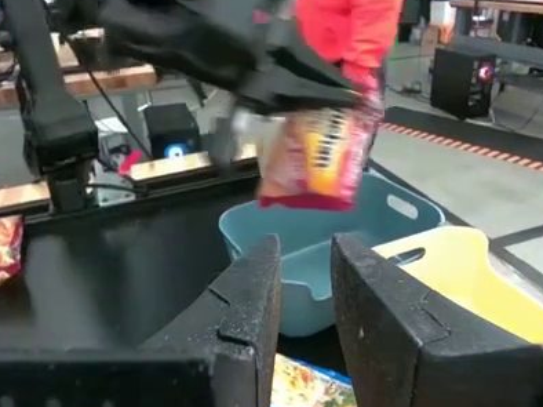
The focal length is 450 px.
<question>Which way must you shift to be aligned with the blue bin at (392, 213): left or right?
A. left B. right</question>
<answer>B</answer>
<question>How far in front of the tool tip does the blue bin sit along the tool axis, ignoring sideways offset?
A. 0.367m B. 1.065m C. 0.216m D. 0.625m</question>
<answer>A</answer>
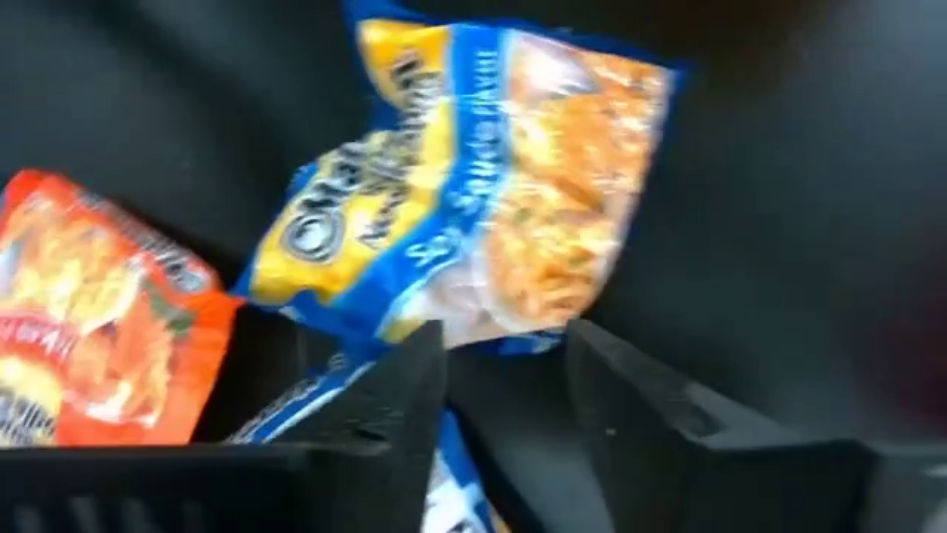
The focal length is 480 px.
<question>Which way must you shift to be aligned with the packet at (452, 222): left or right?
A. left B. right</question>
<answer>A</answer>
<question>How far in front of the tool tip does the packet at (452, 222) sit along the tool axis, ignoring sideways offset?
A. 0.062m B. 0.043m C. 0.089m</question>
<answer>B</answer>
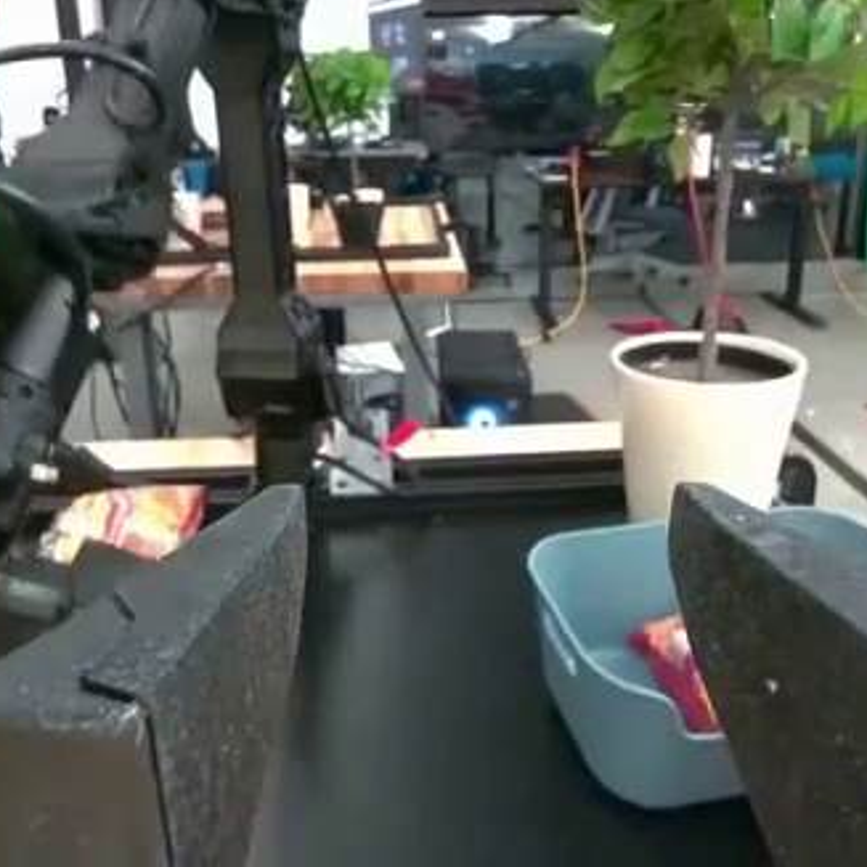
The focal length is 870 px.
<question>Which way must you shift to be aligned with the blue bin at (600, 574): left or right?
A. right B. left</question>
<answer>A</answer>
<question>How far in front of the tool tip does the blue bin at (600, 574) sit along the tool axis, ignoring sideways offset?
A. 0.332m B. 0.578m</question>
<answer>A</answer>
